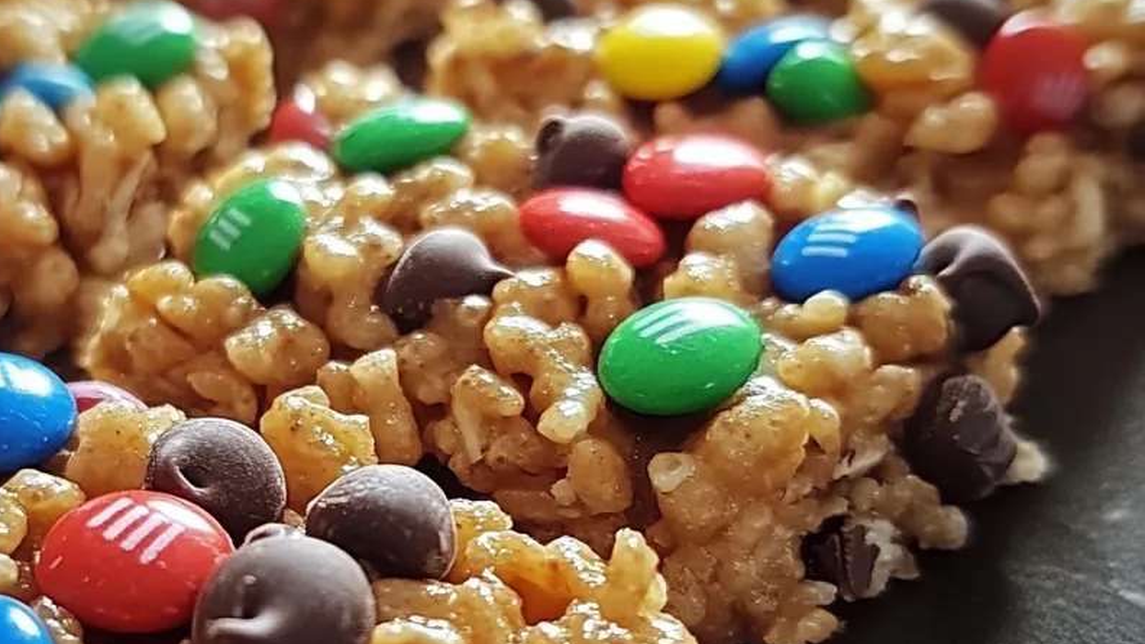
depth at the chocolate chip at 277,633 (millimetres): 169
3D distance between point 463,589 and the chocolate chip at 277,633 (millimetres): 15
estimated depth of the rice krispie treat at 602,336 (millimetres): 203
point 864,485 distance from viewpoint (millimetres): 205
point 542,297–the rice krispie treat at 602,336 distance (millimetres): 5
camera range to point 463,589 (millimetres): 179
